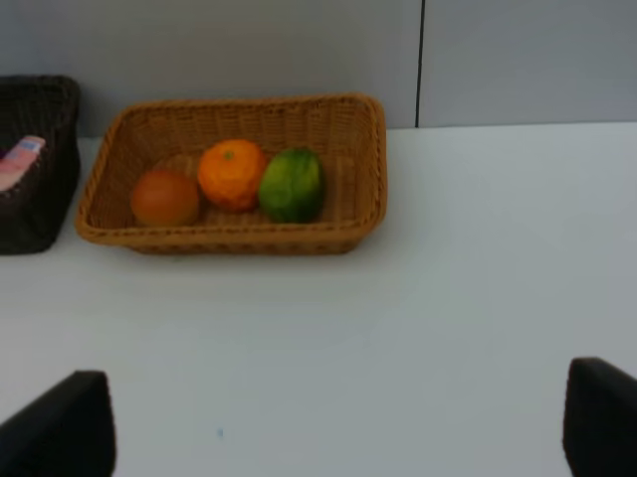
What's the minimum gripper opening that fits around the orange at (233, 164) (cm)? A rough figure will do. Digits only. 6
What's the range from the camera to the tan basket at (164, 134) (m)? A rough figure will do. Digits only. 0.68
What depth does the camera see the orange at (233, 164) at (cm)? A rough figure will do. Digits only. 59
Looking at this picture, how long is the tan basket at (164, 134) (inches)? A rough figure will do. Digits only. 11
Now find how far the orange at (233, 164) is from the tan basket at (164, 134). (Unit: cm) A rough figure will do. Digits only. 13
